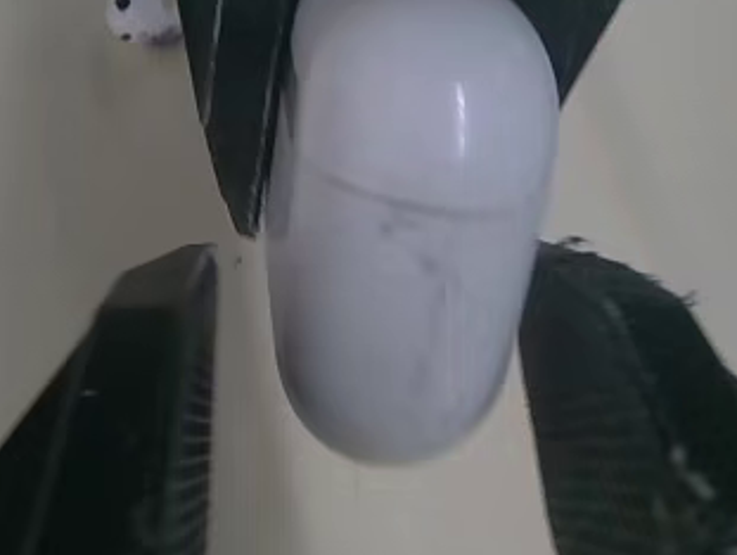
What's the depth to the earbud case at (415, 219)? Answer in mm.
68
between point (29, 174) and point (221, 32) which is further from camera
point (29, 174)
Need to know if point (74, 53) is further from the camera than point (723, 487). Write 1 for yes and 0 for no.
1
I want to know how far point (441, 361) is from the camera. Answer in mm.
73
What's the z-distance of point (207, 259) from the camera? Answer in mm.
80
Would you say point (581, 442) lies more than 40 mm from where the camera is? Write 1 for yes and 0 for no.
1
